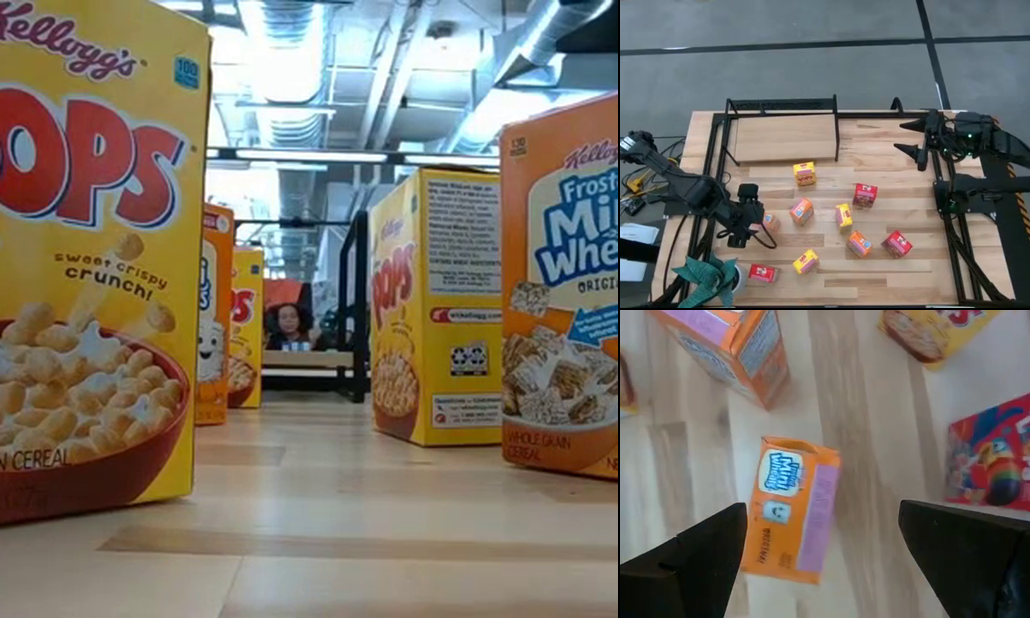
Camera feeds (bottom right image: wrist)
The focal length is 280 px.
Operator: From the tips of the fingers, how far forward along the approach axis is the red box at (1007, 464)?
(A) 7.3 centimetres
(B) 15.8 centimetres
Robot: (A)
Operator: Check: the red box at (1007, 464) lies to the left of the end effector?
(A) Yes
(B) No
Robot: (B)
